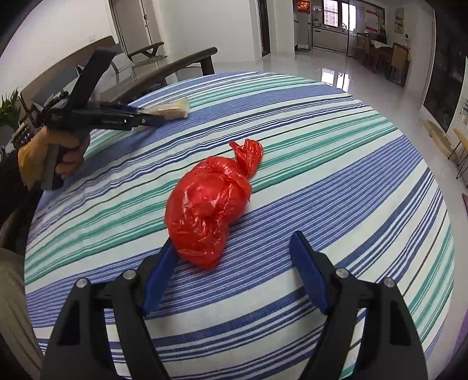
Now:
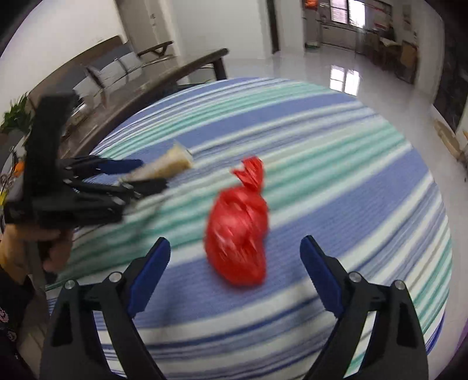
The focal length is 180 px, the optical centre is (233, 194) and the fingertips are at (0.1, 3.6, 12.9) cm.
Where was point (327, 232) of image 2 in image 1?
[315, 218]
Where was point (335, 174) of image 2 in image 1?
[323, 157]
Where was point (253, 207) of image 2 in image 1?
[234, 182]
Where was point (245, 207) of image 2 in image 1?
[225, 179]
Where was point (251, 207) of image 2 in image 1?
[232, 181]
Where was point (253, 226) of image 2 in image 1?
[227, 202]
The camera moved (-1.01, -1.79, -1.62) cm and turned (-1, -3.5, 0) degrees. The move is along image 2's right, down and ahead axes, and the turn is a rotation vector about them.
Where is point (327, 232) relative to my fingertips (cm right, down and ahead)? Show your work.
Match in image 1: (315, 218)
Lens distortion: too large to triangulate
Estimated depth ≈ 13.7 cm
Right of the camera ≈ 8.1 cm
Down from the camera ≈ 3.3 cm
From the fingertips = (right, down, depth) − fingertips = (8.1, 3.3, 13.7) − (0.1, 3.6, 12.9) = (8.0, -0.3, 0.8) cm
Between the fingers? no
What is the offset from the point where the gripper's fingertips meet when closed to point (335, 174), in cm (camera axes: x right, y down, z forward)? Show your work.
Match in image 1: (323, 157)
Lens distortion: large, but it mostly cancels out here
Without the rotation = (323, 157) rotated by (1, 3.5, 0) degrees = (338, 152)
Parallax in y = 152 − 174 = -22 px
Pixels from centre = 152 − 194 = -42 px
Depth = (focal length × move down − pixels from centre × move ahead) ÷ parallax = (180 × (-1.79) − (-42) × (-1.62)) ÷ (-22) = (-322.2 − 68.04) ÷ (-22) = -390.24 ÷ (-22) = 17.7 cm
Right of the camera ≈ 11.5 cm
Down from the camera ≈ -2.2 cm
From the fingertips = (right, down, depth) − fingertips = (11.5, -2.2, 17.7) − (0.1, 3.6, 12.9) = (11.4, -5.8, 4.8) cm
Between the fingers? no
